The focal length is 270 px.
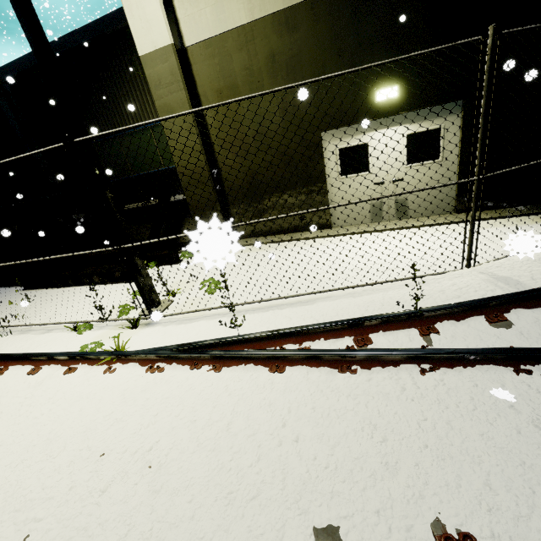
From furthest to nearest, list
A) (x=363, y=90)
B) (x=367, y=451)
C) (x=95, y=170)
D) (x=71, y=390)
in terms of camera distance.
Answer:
(x=363, y=90) → (x=95, y=170) → (x=71, y=390) → (x=367, y=451)

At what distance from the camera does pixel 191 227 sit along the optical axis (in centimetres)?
885

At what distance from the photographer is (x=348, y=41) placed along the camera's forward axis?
5770 mm

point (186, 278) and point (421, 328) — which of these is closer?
point (421, 328)

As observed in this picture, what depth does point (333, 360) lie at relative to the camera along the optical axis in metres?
2.95

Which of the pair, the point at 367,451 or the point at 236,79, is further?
the point at 236,79

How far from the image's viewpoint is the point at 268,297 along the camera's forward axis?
16.3ft

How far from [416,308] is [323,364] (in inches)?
50.5

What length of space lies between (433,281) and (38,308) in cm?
896

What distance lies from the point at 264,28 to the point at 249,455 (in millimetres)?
7913

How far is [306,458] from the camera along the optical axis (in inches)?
85.1

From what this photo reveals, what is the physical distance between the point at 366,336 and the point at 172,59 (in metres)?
7.39

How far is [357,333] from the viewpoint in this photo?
327 centimetres

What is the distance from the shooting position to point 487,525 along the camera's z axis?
1.58m

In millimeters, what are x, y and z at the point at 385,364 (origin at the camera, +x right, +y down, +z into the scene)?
(1184, 975, 2797)

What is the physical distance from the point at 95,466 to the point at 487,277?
16.8ft

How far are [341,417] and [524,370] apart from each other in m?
1.70

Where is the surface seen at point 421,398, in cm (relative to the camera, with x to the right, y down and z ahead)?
(134, 114, 240)

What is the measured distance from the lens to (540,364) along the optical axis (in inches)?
95.7

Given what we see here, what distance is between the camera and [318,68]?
20.1 feet

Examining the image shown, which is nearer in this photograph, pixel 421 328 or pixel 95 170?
pixel 421 328

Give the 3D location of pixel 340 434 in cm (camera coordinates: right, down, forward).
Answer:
(59, 139, 228)

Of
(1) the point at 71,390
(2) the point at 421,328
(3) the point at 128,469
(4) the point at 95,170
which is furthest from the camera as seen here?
(4) the point at 95,170
